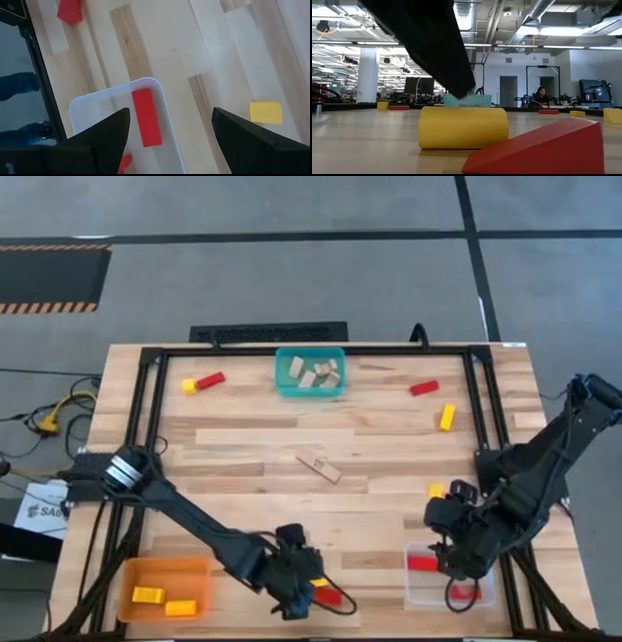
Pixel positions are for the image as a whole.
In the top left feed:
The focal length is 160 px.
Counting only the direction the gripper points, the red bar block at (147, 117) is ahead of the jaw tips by 124 mm.
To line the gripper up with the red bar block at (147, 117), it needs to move 26 mm left.
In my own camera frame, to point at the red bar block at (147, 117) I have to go down.
